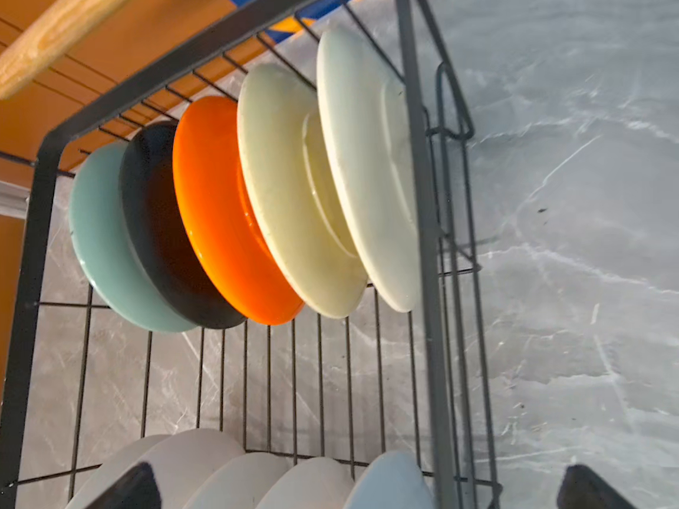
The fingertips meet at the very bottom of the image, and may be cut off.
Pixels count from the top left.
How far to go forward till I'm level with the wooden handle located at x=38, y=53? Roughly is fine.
About 19 centimetres, forward only.
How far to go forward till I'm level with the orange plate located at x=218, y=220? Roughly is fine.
About 13 centimetres, forward only.
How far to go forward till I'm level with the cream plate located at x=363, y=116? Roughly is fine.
About 12 centimetres, forward only.
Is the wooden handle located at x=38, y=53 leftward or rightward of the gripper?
Left.
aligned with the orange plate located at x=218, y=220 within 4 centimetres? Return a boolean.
false
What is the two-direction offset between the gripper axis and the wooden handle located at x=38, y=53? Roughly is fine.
The gripper should go 18 centimetres to the left and 8 centimetres up.
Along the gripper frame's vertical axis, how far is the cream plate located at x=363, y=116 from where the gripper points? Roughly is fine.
The up/down move of the end effector in its own frame that lines it up with the cream plate located at x=363, y=116 is 6 centimetres up.
